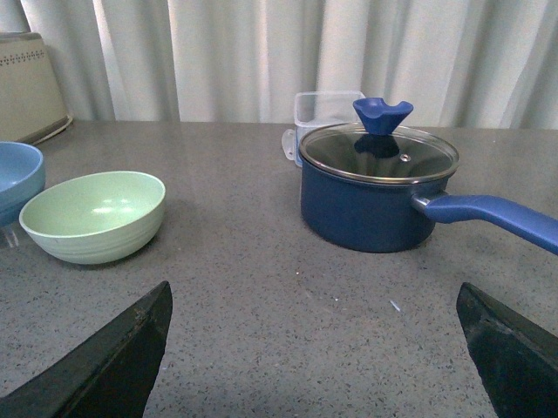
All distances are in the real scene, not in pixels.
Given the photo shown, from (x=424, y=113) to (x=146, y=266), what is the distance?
0.644 metres

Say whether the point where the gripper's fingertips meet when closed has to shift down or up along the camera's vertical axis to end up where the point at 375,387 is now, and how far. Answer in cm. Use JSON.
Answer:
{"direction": "down", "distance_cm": 9.8}

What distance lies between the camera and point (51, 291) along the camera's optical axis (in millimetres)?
318

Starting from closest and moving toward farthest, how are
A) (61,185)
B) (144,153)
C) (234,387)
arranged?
1. (234,387)
2. (61,185)
3. (144,153)

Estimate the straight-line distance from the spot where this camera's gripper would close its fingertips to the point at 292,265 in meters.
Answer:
0.253

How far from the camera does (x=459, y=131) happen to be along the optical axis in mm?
721

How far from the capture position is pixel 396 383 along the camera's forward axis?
241 millimetres

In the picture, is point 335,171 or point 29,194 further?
point 29,194

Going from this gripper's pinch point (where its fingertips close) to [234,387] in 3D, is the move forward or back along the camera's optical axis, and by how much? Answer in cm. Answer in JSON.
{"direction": "forward", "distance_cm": 13.9}

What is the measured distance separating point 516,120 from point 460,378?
724mm

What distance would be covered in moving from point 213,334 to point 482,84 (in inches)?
29.94

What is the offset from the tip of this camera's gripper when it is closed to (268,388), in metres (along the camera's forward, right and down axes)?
(0.138, -0.015, 0.099)

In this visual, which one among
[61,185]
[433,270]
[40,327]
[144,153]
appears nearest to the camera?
[40,327]

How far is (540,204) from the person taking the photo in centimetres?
46.3

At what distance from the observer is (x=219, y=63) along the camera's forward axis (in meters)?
0.725

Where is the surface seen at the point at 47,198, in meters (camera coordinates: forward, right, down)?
(0.362, -0.244, -0.015)

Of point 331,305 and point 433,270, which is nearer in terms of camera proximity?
point 331,305

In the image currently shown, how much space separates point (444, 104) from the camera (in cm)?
72.8

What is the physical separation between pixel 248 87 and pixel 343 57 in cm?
20.6

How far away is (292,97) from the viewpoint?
732mm

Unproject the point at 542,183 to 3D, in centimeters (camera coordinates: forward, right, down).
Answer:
(51.7, 39.6, -4.5)

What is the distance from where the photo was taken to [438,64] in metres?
0.676

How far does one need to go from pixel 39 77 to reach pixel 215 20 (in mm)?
361

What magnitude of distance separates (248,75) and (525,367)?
739 millimetres

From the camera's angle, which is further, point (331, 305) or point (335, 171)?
point (335, 171)

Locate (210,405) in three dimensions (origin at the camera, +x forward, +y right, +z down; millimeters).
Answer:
(229, -46, 128)

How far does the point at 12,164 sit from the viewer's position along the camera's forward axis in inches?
16.37
